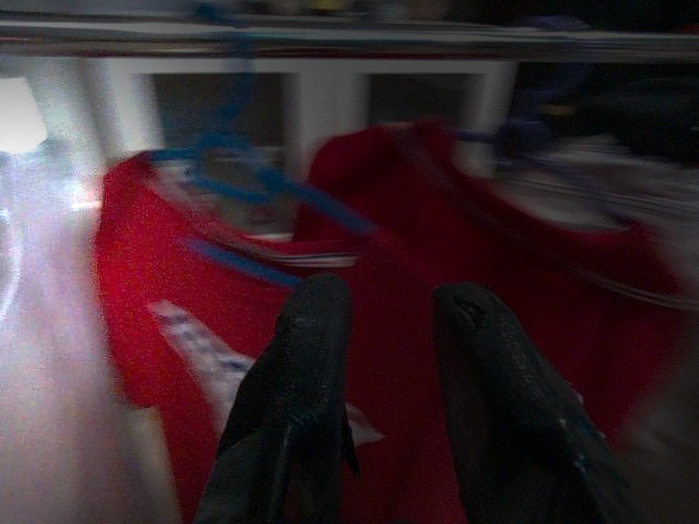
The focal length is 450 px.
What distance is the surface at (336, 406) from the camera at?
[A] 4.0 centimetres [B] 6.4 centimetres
[B]
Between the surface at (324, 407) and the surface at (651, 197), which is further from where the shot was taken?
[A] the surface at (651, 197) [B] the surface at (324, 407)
[A]
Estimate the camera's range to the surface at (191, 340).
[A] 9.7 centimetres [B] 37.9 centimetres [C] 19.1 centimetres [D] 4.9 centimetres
[B]
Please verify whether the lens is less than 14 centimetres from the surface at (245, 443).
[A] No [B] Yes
[B]
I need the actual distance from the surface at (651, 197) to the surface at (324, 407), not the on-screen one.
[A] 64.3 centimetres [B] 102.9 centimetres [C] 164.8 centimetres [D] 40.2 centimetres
[D]
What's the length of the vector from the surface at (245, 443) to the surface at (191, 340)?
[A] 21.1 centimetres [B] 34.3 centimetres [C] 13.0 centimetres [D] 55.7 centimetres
[B]
